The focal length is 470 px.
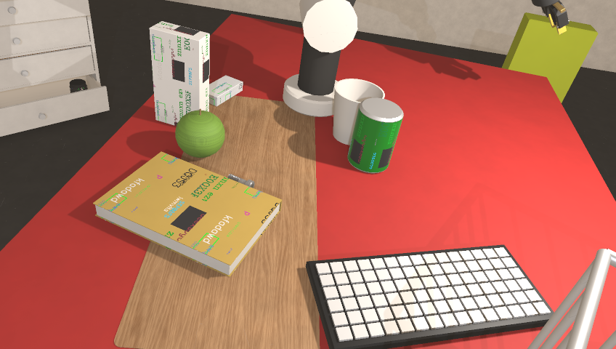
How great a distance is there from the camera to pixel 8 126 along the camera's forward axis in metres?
1.954

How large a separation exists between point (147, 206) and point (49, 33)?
1734mm

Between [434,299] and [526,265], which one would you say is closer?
[434,299]

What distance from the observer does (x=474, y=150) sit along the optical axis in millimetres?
913

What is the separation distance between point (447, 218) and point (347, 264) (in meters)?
0.217

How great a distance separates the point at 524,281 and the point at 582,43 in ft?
4.970

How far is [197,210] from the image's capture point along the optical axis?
64.1 centimetres

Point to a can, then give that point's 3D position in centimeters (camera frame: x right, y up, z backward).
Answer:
(375, 134), at (10.8, 6.4, -75.3)

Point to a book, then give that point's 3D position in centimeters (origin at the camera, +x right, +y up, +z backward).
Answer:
(190, 211), at (-16.0, -5.1, -63.7)

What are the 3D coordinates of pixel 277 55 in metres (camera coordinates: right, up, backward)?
(-0.075, 0.287, -1.134)

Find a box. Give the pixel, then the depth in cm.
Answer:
(179, 70), 76.6 cm

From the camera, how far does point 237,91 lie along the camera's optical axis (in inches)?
37.49

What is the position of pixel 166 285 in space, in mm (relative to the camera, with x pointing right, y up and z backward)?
(-170, -134, -565)

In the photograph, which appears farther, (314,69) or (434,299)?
(314,69)

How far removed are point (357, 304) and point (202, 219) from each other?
0.233 meters

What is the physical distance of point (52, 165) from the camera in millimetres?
1884

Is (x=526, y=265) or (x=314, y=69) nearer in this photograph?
(x=526, y=265)

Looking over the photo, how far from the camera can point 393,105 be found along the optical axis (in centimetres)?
77.5

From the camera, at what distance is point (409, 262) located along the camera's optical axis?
62.7 centimetres

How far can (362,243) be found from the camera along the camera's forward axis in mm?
669
